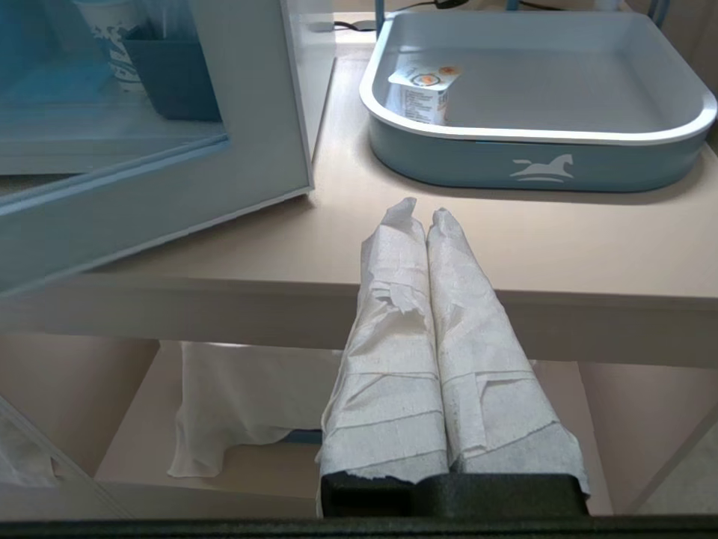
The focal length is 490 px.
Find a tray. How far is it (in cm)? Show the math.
Location: (536, 160)
Edge pixels: (359, 96), (717, 105)
Span in pixels = √((717 − 359)² + (105 − 96)²) = 358 px
Physical span ≈ 34.9 cm
Depth = focal length × physical span / span in pixels = 490 × 34.9 / 358 = 47.8 cm
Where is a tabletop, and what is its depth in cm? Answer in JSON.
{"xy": [575, 247], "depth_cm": 41.2}
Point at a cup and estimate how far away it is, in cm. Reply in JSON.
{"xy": [422, 94], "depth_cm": 49.2}
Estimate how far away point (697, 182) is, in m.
0.471
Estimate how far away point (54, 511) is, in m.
0.914
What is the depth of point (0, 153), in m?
0.475
